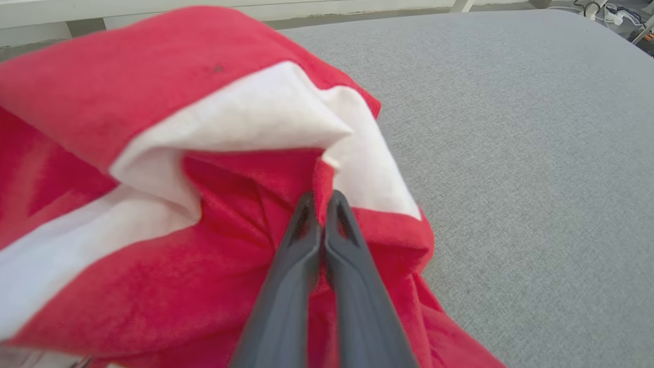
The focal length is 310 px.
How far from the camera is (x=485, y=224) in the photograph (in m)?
0.208

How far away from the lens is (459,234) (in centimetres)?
19.7

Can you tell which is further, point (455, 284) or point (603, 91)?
point (603, 91)

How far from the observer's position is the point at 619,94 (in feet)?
1.269

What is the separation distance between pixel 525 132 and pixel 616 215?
93mm

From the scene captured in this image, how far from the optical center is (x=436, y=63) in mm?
298

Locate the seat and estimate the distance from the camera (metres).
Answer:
(538, 157), 0.264 metres

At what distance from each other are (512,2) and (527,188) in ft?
4.333

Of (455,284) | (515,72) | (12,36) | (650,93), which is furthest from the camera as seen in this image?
(12,36)

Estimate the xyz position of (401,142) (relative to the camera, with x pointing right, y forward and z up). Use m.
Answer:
(0.055, 0.229, 0.030)

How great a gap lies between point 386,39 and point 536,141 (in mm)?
163

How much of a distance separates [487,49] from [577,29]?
0.907ft

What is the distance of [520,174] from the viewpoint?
0.246 meters

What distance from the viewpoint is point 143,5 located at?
1.596ft

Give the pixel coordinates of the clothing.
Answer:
(96,112)

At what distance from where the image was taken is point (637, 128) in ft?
1.155

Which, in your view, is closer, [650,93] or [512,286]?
[512,286]

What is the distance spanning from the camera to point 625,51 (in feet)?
1.632

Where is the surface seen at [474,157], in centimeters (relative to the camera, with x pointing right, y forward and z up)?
(11.2, 23.9, 2.0)
